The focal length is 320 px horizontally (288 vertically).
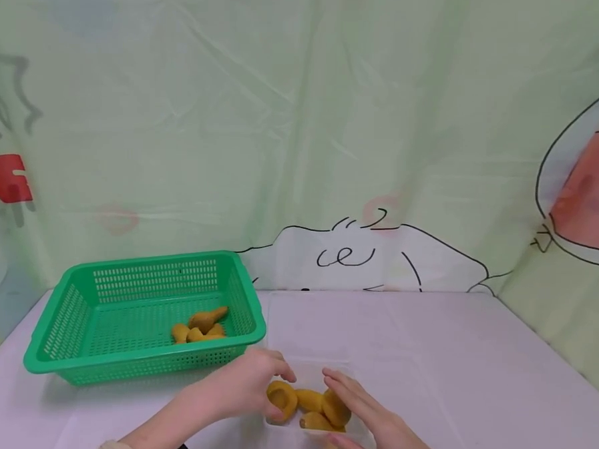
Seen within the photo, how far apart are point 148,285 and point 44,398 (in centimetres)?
26.9

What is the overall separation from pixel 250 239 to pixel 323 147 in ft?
0.76

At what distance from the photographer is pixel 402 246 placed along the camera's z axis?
28.33 inches

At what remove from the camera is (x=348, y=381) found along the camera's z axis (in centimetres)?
41.7

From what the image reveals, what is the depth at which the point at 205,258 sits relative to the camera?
2.142 ft

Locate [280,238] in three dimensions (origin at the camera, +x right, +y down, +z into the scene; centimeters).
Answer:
(-3.8, 3.0, 64.5)

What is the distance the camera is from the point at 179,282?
2.124 feet

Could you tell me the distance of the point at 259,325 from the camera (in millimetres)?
488

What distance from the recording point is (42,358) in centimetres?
37.7

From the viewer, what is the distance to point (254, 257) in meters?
0.66

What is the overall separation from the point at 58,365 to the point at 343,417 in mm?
394

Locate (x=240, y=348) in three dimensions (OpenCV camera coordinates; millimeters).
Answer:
(-93, 217, 493)

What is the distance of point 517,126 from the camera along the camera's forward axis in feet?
1.97

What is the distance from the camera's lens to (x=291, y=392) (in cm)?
47.5

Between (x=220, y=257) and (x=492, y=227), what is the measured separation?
531mm

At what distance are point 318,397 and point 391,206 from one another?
0.37m

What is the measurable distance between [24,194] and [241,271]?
445 mm

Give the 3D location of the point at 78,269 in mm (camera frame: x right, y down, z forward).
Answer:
(-426, 98, 547)
